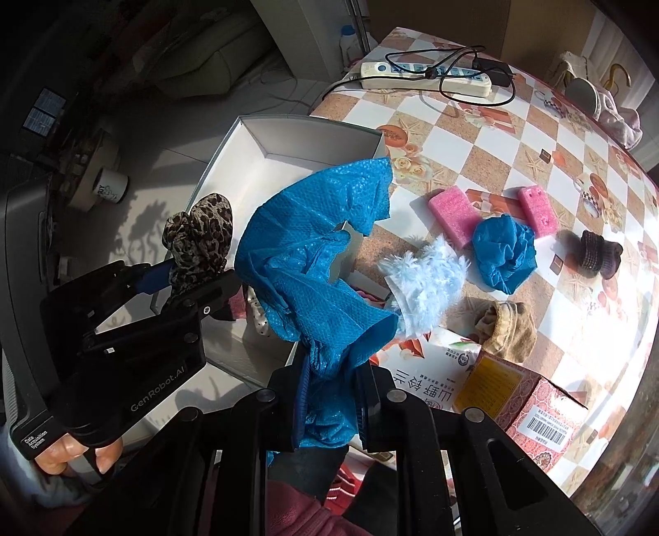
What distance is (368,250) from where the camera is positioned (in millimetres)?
317

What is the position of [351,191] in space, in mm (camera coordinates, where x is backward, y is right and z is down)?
(-100, 8, -37)

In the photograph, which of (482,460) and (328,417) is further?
(328,417)

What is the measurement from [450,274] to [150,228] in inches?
62.32

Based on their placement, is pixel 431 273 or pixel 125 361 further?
pixel 431 273

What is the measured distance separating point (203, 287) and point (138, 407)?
0.084 meters

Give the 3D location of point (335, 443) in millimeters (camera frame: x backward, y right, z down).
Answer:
(-105, 2, 79)

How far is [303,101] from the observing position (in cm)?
104.6

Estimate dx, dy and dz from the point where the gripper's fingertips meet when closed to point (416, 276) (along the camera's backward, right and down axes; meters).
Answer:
(-0.076, 0.069, -0.041)

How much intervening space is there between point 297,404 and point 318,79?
1.471m

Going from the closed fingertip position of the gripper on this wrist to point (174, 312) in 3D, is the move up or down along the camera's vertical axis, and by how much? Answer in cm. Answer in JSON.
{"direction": "up", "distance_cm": 2.0}

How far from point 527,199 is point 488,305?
0.505 ft

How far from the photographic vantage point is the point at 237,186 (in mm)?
345

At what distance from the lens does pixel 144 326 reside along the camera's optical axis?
9.9cm

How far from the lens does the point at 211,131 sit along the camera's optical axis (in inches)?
46.85

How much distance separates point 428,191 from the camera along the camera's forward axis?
30.6 centimetres

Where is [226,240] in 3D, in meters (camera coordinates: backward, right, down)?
(-0.151, -0.068, -0.026)

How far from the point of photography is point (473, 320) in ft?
0.901

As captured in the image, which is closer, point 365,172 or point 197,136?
point 365,172

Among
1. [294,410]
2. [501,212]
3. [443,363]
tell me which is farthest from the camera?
[501,212]

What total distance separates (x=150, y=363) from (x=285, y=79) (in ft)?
5.171

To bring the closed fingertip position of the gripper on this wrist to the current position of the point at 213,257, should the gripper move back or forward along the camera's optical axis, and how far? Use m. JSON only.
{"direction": "forward", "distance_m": 0.019}

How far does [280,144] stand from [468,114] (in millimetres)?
303

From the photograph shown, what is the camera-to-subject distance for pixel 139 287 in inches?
5.40

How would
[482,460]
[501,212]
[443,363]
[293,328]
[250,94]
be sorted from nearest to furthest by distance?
[482,460], [293,328], [443,363], [501,212], [250,94]

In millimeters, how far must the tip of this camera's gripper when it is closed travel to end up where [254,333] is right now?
232

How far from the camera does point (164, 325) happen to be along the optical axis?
105mm
